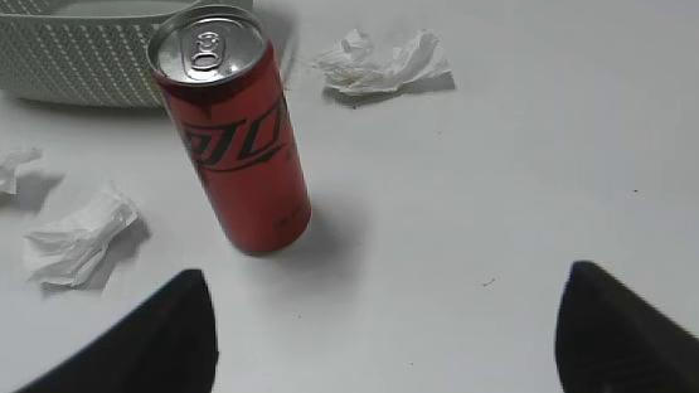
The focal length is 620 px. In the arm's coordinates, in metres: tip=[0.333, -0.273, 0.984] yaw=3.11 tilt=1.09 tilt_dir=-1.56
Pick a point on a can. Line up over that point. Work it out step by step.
Can: at (242, 148)
Spot straight below the gripper: below the picture
Offset right in the picture ≈ -0.080 m
Offset up in the picture ≈ 0.152 m
Picture right, in the arm's axes = (cos(yaw), sin(yaw)) = (cos(3.11), sin(3.11)) = (-1.000, 0.032)
Picture up, in the arm's axes = (-sin(yaw), cos(yaw)) = (-0.032, -1.000)
Move = offset right * picture right + offset up * picture up = -0.080 * (-1.000, 0.032) + 0.152 * (-0.032, -1.000) = (0.075, -0.155) m
Goal = tip + move = (0.333, -0.273) + (0.075, -0.155) = (0.408, -0.428) m
Length of the move = sqrt(0.075^2 + (-0.155)^2) = 0.172 m
Lined up before the move (within 0.02 m)? 0.172 >= 0.02, so no
